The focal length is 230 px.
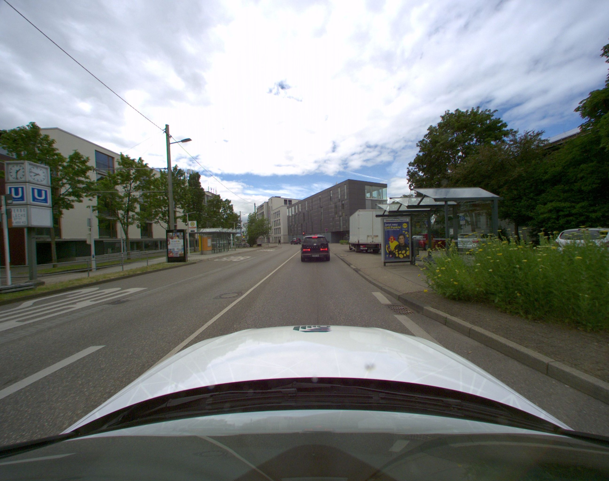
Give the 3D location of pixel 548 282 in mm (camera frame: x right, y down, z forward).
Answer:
(3695, 662, 3505)

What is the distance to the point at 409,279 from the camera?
7361 millimetres

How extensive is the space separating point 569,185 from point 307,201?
185 feet

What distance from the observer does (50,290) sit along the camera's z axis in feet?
25.0

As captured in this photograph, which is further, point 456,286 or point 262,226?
point 262,226

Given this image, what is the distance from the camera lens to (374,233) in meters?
17.7

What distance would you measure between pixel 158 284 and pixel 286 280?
5.27 meters

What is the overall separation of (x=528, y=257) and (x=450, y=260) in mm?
1359

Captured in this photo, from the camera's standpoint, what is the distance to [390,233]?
10492 mm

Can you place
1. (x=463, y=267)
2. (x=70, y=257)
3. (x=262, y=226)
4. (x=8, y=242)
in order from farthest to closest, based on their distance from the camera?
(x=262, y=226) → (x=70, y=257) → (x=8, y=242) → (x=463, y=267)

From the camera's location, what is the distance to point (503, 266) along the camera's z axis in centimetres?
394

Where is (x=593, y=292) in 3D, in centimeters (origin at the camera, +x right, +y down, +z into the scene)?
(398, 74, 318)

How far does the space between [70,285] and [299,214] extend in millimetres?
66092

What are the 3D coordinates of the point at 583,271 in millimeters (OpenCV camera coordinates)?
(4089, 473, 3390)

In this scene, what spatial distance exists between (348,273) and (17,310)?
982 centimetres

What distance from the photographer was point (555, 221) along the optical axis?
12422mm

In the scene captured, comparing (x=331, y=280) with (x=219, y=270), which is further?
(x=219, y=270)

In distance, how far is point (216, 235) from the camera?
24756 mm

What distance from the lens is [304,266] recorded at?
12.4 metres

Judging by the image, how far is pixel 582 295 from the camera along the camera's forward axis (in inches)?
128

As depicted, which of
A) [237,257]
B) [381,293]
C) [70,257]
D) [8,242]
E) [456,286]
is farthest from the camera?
[70,257]

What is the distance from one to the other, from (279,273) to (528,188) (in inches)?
629
